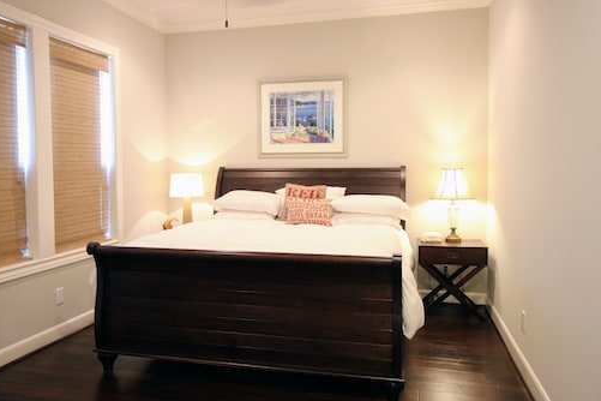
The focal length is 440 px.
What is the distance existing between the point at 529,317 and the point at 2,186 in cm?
332

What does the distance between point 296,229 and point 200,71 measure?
7.29ft

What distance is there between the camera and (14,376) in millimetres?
2589

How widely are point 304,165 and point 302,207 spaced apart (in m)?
0.78

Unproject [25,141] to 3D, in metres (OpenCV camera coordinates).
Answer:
(-1.88, -0.41, 2.92)

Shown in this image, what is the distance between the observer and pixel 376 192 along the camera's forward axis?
4169 millimetres

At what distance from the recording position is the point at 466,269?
161 inches

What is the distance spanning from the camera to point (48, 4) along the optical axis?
3040 mm

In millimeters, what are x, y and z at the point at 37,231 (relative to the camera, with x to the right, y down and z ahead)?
(-1828, 213, 2983)

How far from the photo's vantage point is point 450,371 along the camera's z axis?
276 cm

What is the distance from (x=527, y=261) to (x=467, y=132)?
1.73m

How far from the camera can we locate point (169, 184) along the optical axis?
4.68 meters

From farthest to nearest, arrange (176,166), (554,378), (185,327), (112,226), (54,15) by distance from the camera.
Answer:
(176,166)
(112,226)
(54,15)
(185,327)
(554,378)

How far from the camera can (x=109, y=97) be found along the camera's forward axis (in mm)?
3750

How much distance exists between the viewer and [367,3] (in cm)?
398

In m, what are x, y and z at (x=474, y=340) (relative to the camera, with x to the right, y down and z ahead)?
(1.25, 1.00, 3.28)

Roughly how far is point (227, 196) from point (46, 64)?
5.91 feet

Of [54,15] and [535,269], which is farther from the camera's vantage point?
[54,15]

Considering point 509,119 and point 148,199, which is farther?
point 148,199

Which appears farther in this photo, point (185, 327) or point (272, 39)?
point (272, 39)

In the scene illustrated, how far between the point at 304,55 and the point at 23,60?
2.44 m

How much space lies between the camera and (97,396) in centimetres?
236

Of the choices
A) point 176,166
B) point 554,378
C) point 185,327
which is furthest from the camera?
point 176,166
